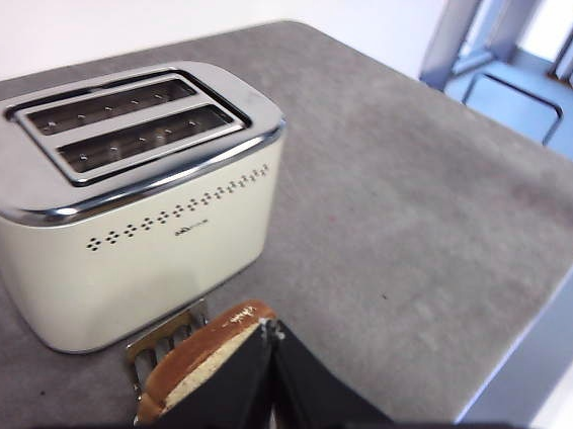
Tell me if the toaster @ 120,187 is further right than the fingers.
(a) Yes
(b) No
(b)

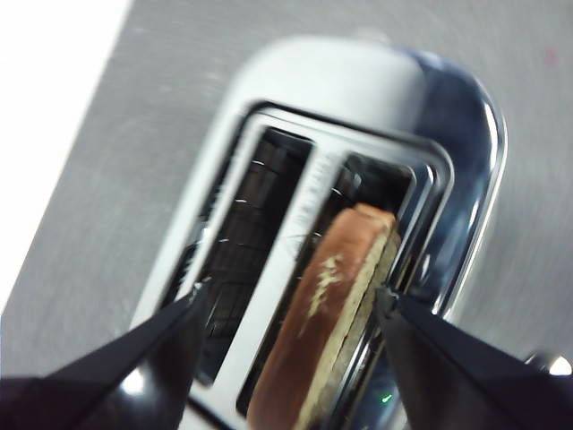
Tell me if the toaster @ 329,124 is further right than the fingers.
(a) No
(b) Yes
(b)

